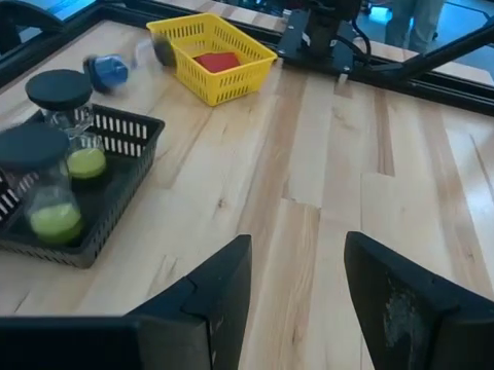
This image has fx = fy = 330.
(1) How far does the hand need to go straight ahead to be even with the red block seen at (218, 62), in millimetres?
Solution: 410 millimetres
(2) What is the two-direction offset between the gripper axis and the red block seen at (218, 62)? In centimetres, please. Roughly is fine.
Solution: Left 9 centimetres; up 6 centimetres
